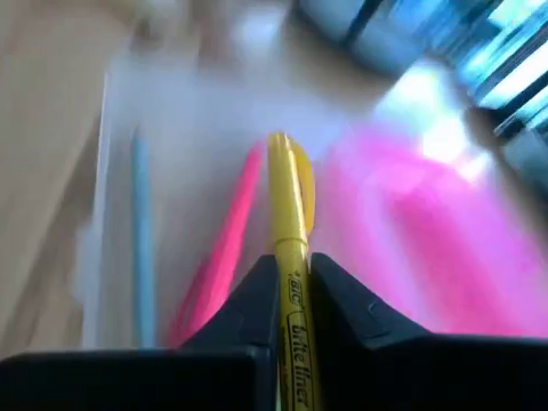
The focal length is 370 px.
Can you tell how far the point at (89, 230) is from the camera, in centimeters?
Roughly 15.0 cm.
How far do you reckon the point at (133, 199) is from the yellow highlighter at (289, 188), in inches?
Roughly 3.4 in.
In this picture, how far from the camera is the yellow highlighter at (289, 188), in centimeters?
Roughly 11.9 cm.
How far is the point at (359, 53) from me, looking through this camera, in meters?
Roughly 0.386 m.
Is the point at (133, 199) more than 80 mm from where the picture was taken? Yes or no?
Yes.
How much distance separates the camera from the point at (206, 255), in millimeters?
Roughly 171 mm.
